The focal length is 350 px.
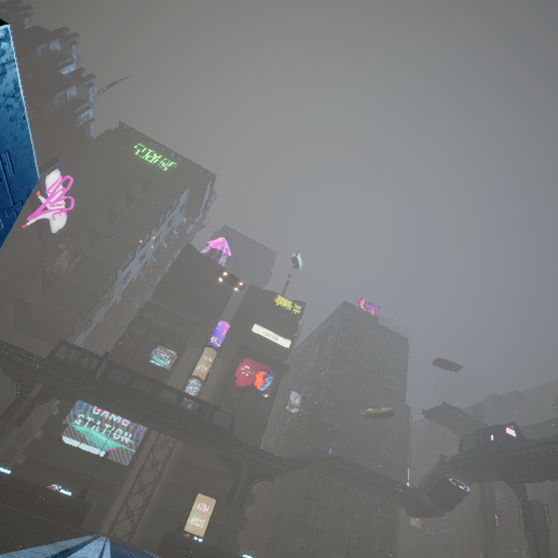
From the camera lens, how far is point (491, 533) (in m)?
48.3

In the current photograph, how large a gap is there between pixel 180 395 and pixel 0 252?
135 ft

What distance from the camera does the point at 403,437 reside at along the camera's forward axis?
6172cm

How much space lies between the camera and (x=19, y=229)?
203 ft

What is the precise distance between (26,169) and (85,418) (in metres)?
52.4

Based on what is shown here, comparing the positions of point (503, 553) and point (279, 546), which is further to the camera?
point (503, 553)

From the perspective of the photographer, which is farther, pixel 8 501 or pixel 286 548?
pixel 286 548

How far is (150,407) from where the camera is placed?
39259mm

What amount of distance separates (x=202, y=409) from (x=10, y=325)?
33460 mm

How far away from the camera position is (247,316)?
63.4 metres

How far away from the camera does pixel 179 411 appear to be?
40424mm

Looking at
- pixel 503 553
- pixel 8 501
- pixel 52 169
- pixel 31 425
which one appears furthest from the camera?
pixel 503 553

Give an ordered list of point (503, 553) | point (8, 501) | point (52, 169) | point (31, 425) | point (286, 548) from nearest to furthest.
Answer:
point (8, 501), point (286, 548), point (31, 425), point (52, 169), point (503, 553)

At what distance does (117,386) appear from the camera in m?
39.6

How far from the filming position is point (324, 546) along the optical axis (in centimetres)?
4689

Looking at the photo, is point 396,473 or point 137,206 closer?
point 396,473

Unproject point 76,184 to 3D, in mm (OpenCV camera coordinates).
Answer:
(-39692, -18323, 71447)

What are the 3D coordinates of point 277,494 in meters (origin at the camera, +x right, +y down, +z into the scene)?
(-0.09, 34.19, 52.44)

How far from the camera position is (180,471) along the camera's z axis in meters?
45.6

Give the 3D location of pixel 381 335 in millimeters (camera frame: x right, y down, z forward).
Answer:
(22728, 12601, 74343)

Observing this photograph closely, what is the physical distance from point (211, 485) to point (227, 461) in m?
7.33

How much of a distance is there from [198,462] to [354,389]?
30215 mm

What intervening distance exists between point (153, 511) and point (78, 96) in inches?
3410
